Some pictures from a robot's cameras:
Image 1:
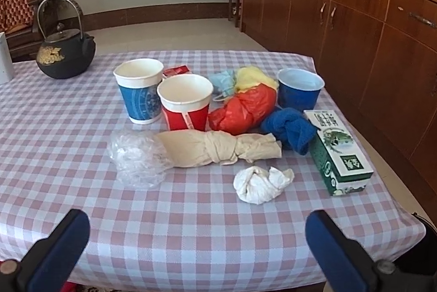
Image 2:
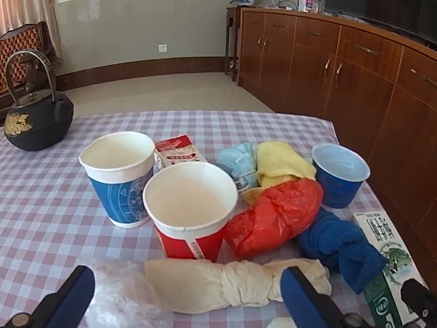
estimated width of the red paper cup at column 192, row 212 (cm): 6.0
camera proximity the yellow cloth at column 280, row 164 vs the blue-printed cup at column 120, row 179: blue-printed cup
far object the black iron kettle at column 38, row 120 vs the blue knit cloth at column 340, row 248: black iron kettle
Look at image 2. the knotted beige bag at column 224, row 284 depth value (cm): 17.1
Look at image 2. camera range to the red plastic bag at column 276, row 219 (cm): 19.4
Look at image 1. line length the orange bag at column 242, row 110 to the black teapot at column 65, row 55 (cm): 39.7
